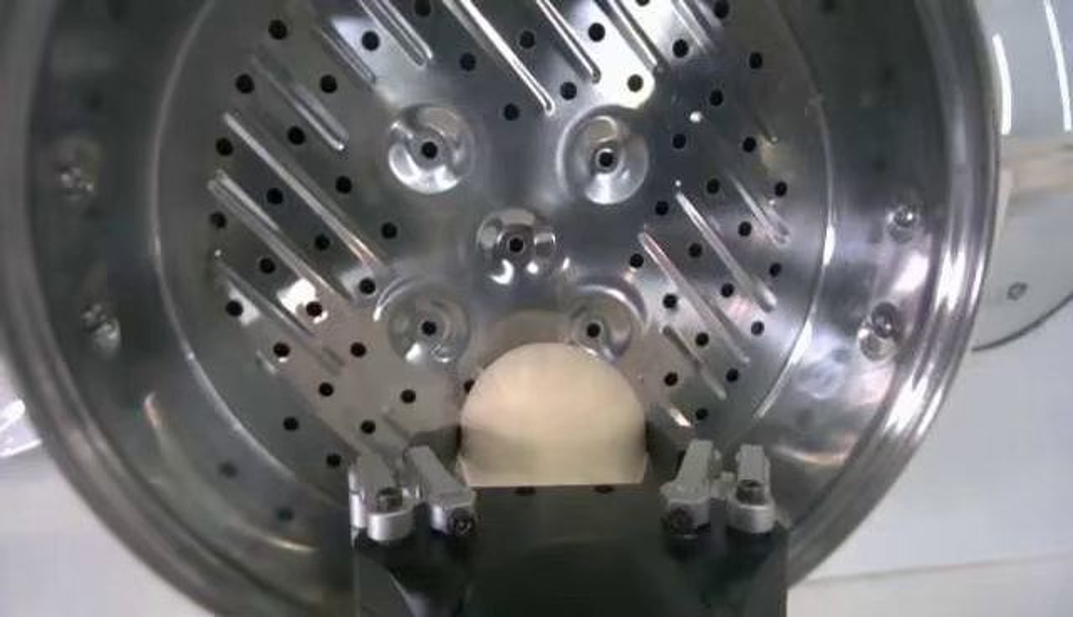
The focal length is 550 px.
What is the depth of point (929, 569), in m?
0.506
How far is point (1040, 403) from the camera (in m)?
0.475
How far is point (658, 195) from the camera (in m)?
0.235
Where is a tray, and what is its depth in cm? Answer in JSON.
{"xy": [503, 170], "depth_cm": 22.4}
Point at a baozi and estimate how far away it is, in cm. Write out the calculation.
Location: (550, 419)
Edges: (459, 415), (643, 412)
Size in the image = √((643 − 459)² + (415 − 412)²) = 184 px
Actual size ≈ 7.9 cm
Distance from the camera = focal length × actual size ÷ size in the image = 550 × 7.9 ÷ 184 = 23.6 cm
